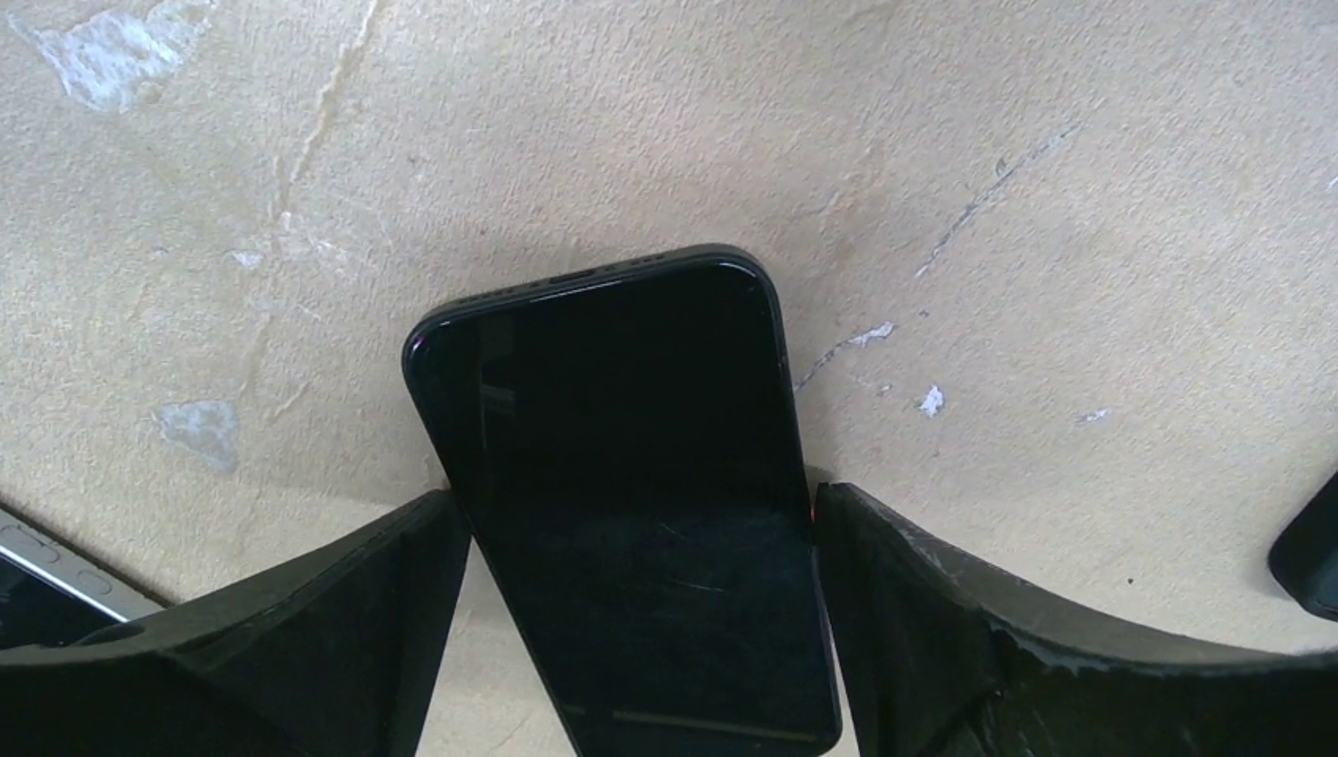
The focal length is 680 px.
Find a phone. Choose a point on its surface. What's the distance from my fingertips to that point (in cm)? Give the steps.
Where the fingertips would meet: at (643, 500), depth ≈ 14.8 cm
Phone: at (597, 377), depth ≈ 12.9 cm
Ahead = object depth - fingertip depth = 12.9 - 14.8 = -1.9 cm
Right of the fingertips ≈ -0.8 cm
Down from the fingertips ≈ -2.6 cm
Total distance = √(ahead² + right² + down²) = √((-1.9)² + (-0.8)² + (-2.6)²) = 3.3 cm
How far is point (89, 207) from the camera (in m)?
0.116
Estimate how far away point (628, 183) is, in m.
0.118
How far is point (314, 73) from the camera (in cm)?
10.7
